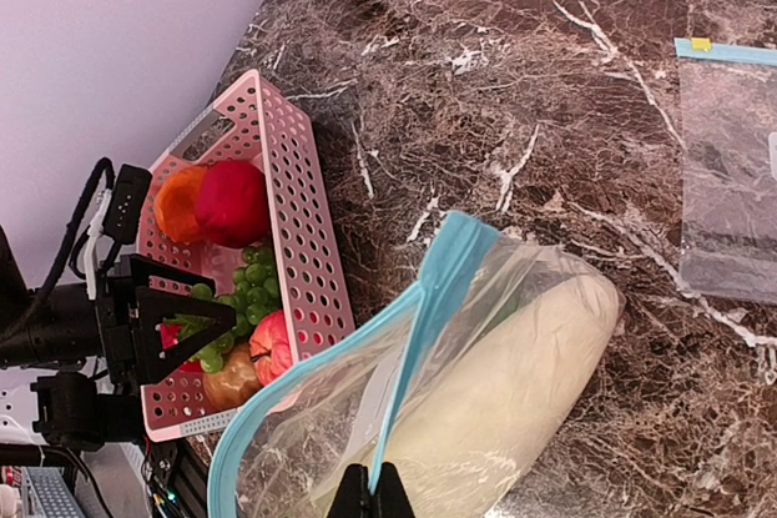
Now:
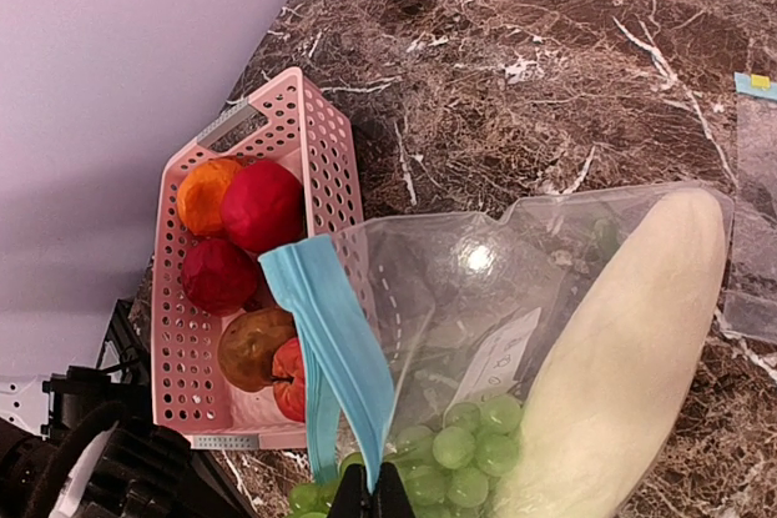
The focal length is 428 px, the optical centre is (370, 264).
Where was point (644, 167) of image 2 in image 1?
[588, 139]
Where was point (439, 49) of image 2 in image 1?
[391, 49]
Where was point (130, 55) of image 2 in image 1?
[106, 79]
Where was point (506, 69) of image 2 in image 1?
[453, 61]
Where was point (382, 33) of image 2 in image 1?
[339, 40]
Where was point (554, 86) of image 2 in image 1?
[498, 72]
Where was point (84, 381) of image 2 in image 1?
[72, 384]
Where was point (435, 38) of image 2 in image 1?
[387, 39]
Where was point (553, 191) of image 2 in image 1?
[500, 171]
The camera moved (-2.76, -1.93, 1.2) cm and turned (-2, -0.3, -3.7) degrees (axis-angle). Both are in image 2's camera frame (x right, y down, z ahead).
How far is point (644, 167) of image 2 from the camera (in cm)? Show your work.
Match in image 1: (588, 139)
Lens distortion: too large to triangulate
Estimated depth ≈ 23.8 cm
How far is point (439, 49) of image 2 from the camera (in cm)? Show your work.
Match in image 1: (391, 49)
Lens distortion: too large to triangulate
Estimated depth ≈ 35.6 cm
